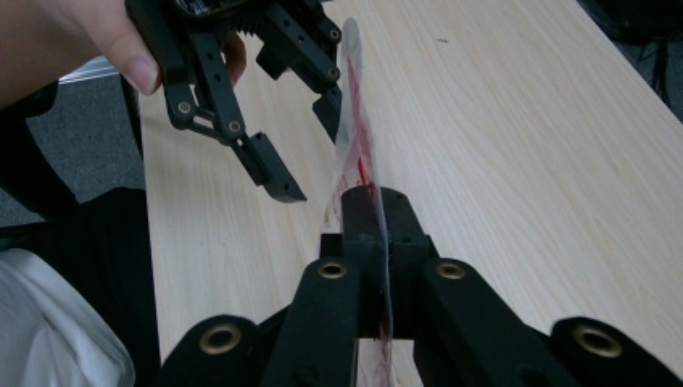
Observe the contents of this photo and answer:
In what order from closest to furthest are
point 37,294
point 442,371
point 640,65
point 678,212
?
point 442,371, point 37,294, point 678,212, point 640,65

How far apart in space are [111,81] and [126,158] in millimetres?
306

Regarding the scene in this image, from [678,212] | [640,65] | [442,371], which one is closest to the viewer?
[442,371]

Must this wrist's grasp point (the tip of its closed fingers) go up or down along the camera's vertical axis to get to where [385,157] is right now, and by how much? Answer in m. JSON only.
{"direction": "up", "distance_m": 0.045}

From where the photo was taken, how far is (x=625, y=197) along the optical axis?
362mm

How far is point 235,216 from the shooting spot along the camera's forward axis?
1.117 ft

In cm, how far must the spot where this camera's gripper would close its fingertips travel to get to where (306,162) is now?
26.2

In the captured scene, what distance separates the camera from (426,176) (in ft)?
1.198

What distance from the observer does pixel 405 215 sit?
0.299ft

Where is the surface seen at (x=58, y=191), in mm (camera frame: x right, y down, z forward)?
(-380, -3, 467)

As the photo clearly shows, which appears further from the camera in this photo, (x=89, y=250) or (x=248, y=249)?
(x=89, y=250)

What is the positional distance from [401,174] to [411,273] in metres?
0.292

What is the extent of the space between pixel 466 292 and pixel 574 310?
12.73 inches

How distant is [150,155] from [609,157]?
0.495 meters

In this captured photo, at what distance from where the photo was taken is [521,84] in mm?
419

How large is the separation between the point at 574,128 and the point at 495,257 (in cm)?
19.1

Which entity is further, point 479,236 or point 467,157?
point 467,157

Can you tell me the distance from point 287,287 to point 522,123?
0.314m

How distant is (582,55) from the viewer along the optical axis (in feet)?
1.453

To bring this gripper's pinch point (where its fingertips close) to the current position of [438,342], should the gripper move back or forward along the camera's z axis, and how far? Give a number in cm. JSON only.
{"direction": "back", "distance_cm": 4.4}

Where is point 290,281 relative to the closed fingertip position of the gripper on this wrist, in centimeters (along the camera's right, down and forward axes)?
(-5.4, 7.3, 20.5)

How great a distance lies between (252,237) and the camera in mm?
332

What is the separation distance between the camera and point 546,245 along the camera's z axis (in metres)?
0.337

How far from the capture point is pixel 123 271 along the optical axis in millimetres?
382

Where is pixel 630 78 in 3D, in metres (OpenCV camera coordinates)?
(0.358, -0.142, 0.429)

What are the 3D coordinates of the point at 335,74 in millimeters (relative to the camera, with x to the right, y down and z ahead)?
(-3, -64, 188)
